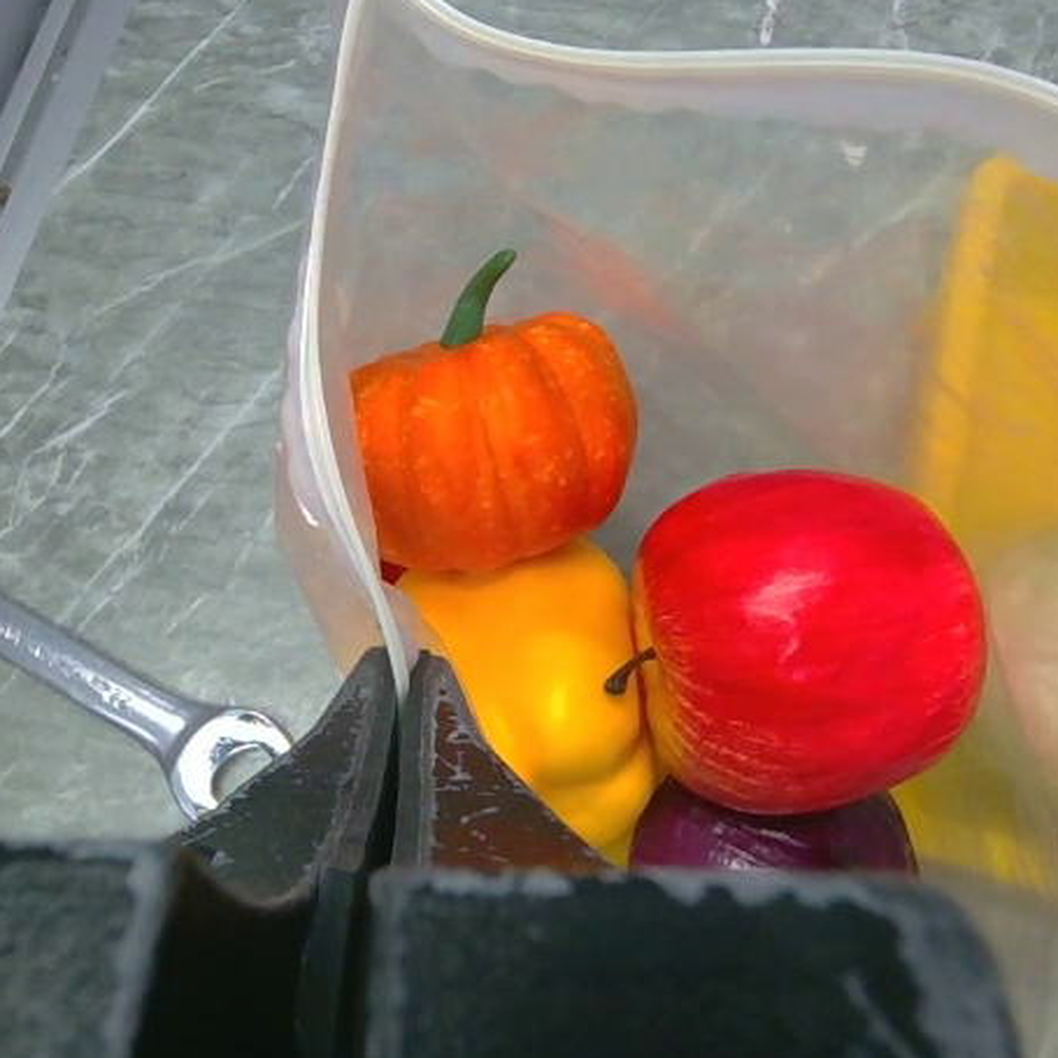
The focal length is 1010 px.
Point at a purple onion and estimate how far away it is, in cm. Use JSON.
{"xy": [763, 831], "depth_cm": 22.5}
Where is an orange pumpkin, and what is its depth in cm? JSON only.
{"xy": [491, 438], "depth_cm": 22.9}
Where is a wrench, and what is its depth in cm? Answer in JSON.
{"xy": [8, 631], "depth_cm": 35.7}
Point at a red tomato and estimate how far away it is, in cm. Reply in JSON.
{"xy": [805, 638], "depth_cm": 20.2}
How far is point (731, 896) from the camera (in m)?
0.034
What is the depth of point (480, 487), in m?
0.230
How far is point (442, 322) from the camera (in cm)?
24.0
